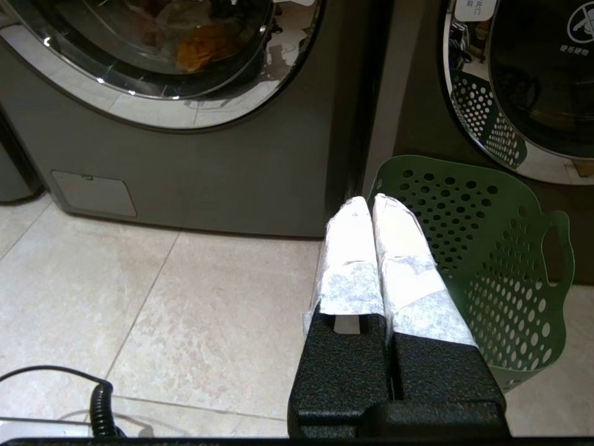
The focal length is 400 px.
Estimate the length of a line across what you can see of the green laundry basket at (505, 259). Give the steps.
Real size ≈ 35.0 cm
Edges: (437, 159), (564, 346)
Apparent size = sqrt((564 - 437)^2 + (346 - 159)^2) = 226 px
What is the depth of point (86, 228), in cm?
91.4
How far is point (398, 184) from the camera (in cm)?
74.0
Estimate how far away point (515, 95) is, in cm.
61.3
